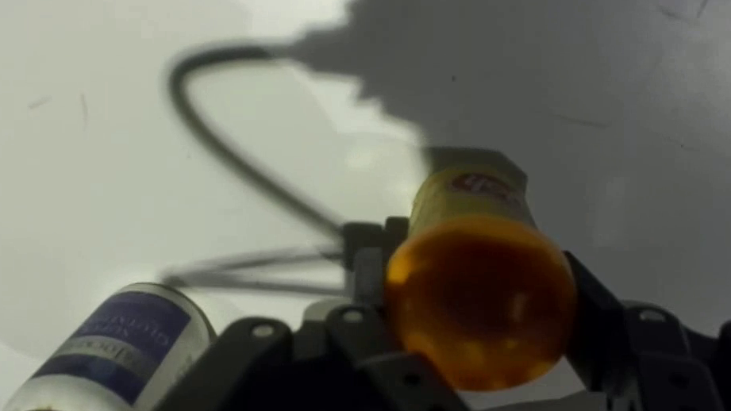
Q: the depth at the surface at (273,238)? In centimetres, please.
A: 21.5
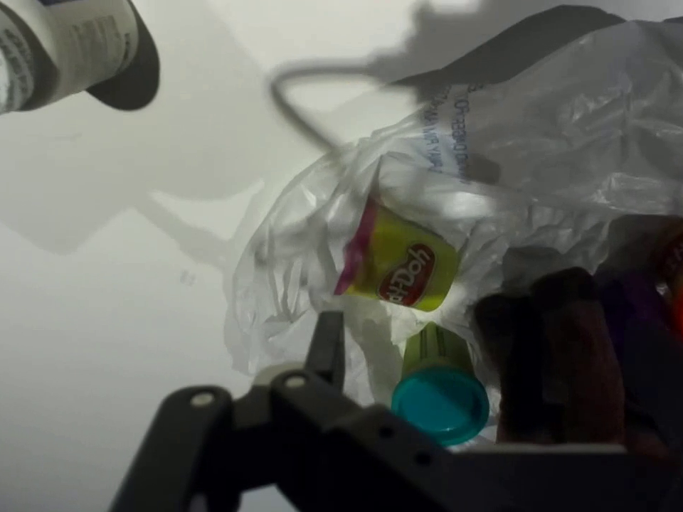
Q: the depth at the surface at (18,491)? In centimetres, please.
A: 49.0
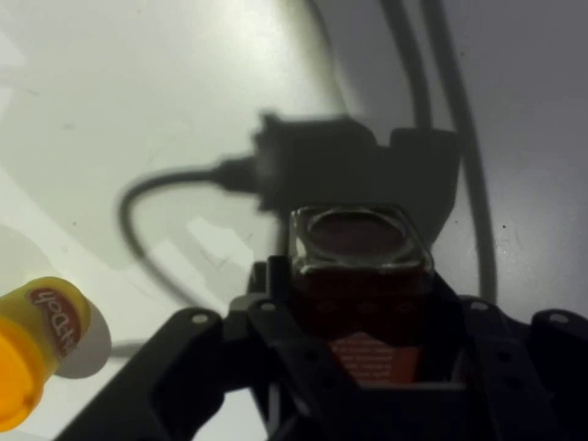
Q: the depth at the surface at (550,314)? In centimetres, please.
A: 12.4
